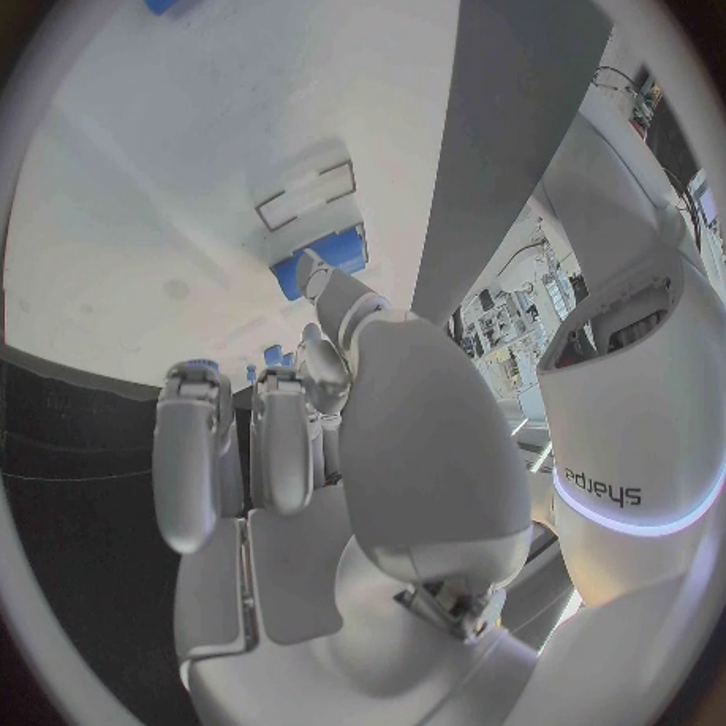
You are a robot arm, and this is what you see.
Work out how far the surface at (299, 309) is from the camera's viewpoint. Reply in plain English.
Around 0.218 metres.
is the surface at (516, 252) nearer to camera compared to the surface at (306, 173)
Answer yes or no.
No
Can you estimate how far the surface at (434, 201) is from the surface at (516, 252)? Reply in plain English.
roughly 2.749 metres
